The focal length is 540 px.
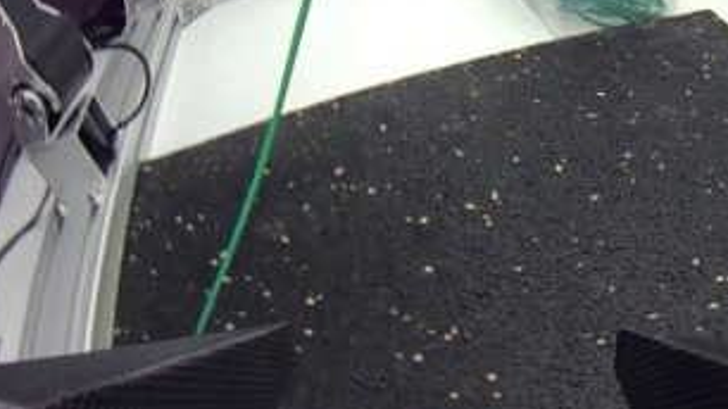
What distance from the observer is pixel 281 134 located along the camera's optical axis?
45.8 centimetres

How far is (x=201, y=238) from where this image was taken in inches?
15.75

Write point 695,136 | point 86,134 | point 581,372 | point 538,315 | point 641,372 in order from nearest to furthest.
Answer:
point 641,372 → point 581,372 → point 538,315 → point 695,136 → point 86,134

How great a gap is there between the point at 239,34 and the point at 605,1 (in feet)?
1.416

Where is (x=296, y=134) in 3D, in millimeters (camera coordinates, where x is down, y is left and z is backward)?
(-59, 58, -453)

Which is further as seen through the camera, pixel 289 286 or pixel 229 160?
pixel 229 160

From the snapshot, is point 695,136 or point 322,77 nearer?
point 695,136

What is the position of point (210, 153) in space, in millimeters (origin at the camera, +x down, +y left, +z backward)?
(-44, 137, -468)

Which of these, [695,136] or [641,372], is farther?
[695,136]

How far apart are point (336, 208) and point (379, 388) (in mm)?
141

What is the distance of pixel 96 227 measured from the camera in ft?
1.338

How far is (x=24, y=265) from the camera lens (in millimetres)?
463

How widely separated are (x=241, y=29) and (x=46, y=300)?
0.416 metres

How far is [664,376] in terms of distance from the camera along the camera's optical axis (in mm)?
75

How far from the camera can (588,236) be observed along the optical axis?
12.30 inches

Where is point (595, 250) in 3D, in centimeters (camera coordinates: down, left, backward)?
(2.9, -13.9, -30.4)

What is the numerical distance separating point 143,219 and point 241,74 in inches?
8.40

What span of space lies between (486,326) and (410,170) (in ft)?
0.458

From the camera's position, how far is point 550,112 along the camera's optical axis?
0.395m

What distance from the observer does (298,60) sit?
561 millimetres

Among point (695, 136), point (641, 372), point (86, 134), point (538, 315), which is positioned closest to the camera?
point (641, 372)

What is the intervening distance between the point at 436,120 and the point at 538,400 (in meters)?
0.238

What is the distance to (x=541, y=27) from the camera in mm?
500
